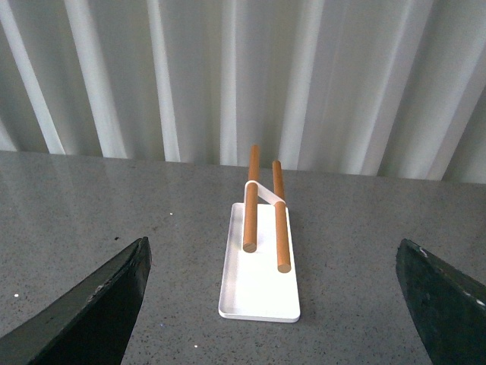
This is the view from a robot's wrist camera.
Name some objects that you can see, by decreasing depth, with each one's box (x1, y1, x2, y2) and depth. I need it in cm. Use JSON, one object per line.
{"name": "white rectangular tray", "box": [219, 203, 300, 322], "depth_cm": 42.5}
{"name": "brown wooden rod", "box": [273, 160, 292, 273], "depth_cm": 34.0}
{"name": "brown wooden rod", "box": [243, 145, 260, 253], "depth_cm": 31.2}

